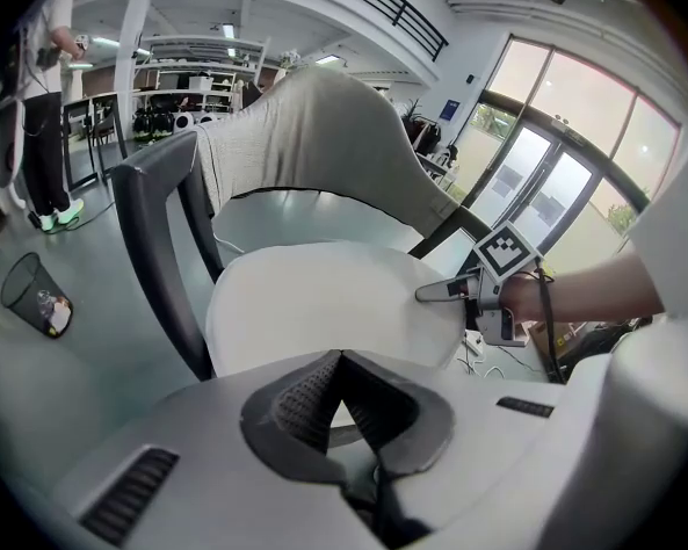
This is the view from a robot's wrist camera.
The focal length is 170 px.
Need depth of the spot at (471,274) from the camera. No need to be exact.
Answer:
23 centimeters or so.
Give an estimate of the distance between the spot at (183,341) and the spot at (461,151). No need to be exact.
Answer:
Looks like 414 centimeters.
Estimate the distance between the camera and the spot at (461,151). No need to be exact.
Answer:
Its depth is about 252 centimeters.
